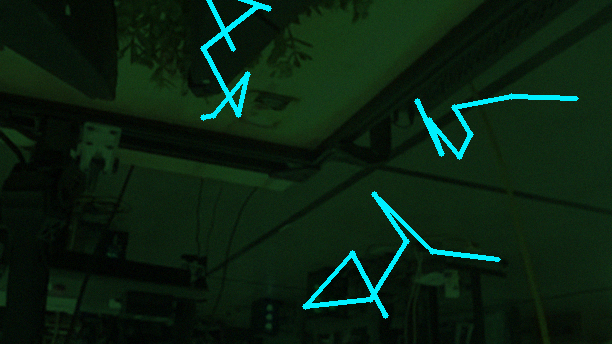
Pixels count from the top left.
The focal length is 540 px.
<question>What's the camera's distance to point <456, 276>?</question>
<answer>approx. 15.3 feet</answer>
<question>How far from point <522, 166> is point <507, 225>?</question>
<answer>approx. 3.2 feet</answer>
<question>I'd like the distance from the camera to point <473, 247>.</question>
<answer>approx. 14.7 feet</answer>
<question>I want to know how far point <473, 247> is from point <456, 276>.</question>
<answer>approx. 1.0 feet</answer>
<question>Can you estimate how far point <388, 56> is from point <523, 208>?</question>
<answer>approx. 10.8 feet</answer>
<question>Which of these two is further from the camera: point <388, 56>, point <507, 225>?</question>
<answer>point <507, 225></answer>
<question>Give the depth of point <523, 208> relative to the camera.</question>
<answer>approx. 11.9 feet</answer>
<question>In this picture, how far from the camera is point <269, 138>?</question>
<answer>approx. 2.6 feet</answer>
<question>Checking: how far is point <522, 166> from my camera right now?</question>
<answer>approx. 10.0 feet</answer>
